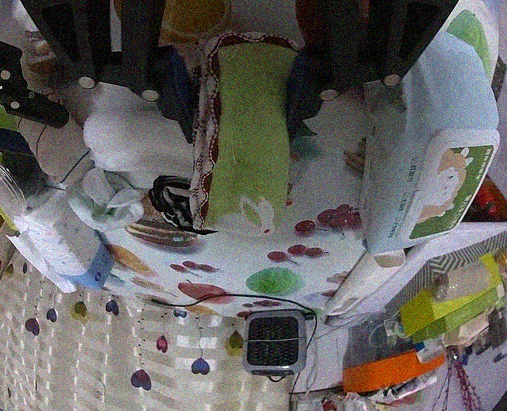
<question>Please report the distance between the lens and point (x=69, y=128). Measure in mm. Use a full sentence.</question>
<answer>Point (x=69, y=128) lies at roughly 115 millimeters from the camera.</answer>
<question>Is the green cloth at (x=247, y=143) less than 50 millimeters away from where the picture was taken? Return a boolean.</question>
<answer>false</answer>
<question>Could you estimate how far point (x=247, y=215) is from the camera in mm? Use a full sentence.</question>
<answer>In this image, the depth of point (x=247, y=215) is roughly 119 millimeters.</answer>
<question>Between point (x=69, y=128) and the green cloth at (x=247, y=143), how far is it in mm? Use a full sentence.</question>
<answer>Between the green cloth at (x=247, y=143) and point (x=69, y=128), the distance is 139 millimeters.</answer>
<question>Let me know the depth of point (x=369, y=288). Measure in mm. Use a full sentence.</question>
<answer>Along the camera's viewing axis, point (x=369, y=288) is 248 millimeters out.</answer>
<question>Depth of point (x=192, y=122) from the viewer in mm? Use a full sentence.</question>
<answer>The depth of point (x=192, y=122) is 93 millimeters.</answer>
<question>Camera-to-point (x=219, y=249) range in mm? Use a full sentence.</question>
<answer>Relative to the camera, point (x=219, y=249) sits at a depth of 246 millimeters.</answer>
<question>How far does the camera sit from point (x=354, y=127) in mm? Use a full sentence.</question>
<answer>Point (x=354, y=127) lies at roughly 138 millimeters from the camera.</answer>
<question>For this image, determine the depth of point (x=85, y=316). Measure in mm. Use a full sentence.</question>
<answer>Point (x=85, y=316) appears at a camera distance of 482 millimeters.</answer>
